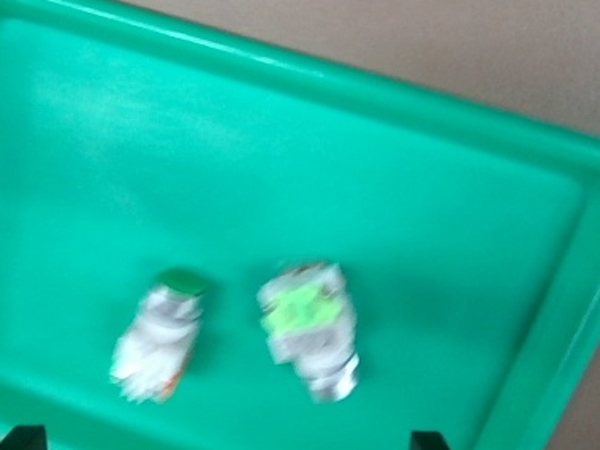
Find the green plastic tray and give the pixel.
column 516, row 228

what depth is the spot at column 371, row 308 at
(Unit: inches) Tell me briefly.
That's 12.5 inches.

